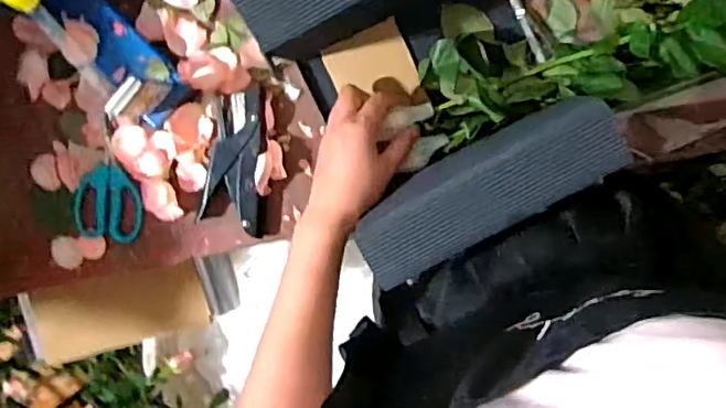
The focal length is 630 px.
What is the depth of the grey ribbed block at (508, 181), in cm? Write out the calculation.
Edge pixels: (360, 251), (617, 118)
Real span ≈ 22.4 cm
Span in pixels = sqrt((617 - 360)^2 + (251 - 118)^2) = 289 px
Depth = focal length * real span / span in pixels = 630 * 22.4 / 289 = 48.8 cm
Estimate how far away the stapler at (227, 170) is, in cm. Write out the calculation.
Edge pixels: (255, 84), (251, 236)
Real span ≈ 16.3 cm
Span in pixels = sqrt((255 - 251)^2 + (236 - 84)^2) = 152 px
Depth = focal length * real span / span in pixels = 630 * 16.3 / 152 = 67.6 cm
